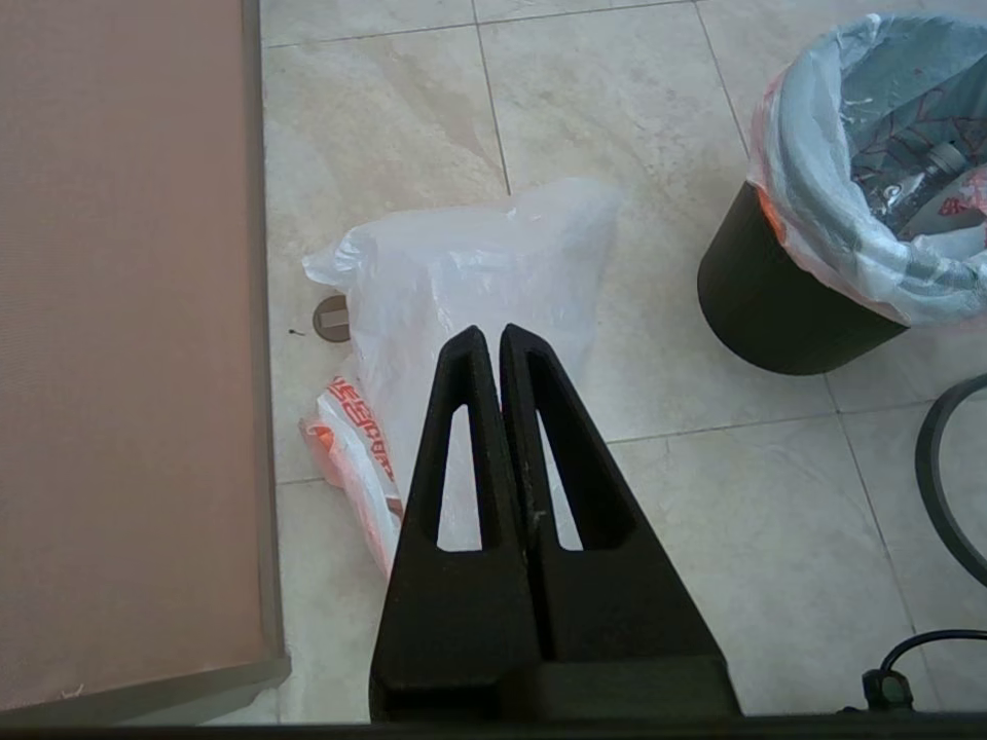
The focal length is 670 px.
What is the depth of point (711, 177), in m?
0.84
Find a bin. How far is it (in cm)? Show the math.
Pixel: (763, 318)
Endpoints: (711, 240), (845, 364)
Size in the image = √((845 - 711)² + (364 - 240)²) = 183 px
Real size ≈ 18.6 cm
Distance from the camera = focal length × real size / size in the image = 670 × 18.6 / 183 = 68.1 cm
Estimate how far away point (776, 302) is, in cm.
62.9
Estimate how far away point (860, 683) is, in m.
0.63
